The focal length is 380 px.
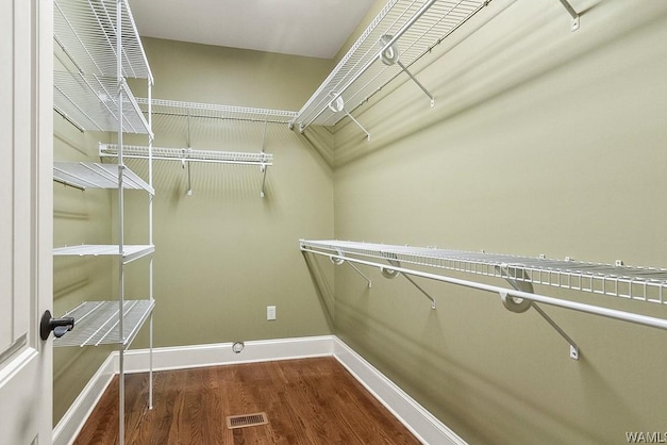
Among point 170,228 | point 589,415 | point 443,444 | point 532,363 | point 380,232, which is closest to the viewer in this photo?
point 589,415

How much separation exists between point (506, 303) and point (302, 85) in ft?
8.52

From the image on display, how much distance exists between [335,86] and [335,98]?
0.07m

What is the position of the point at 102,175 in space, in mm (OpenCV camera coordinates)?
(-944, -194, 1565)

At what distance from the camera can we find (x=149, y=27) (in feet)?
8.64

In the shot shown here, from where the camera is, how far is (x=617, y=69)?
3.19 ft

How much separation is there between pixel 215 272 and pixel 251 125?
117 cm

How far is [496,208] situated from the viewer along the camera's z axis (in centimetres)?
139

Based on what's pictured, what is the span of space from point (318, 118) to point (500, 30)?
5.66 ft

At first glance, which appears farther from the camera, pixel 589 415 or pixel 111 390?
pixel 111 390

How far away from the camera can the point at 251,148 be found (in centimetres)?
299

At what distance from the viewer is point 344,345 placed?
2877 millimetres

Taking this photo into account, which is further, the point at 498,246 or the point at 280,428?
the point at 280,428

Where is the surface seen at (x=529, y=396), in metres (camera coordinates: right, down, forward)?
(0.65, 0.57, 1.25)

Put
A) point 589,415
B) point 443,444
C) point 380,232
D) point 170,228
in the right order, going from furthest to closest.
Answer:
point 170,228, point 380,232, point 443,444, point 589,415

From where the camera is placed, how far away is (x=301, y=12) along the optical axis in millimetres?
2475

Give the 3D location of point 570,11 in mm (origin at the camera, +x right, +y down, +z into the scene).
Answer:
(672, -598, 1078)

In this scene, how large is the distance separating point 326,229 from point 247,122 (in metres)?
1.05

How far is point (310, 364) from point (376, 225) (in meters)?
1.24

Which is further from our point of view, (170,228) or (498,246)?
(170,228)

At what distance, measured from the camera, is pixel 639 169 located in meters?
0.92

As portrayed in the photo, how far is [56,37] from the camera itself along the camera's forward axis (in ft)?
5.35

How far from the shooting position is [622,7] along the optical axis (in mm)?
956
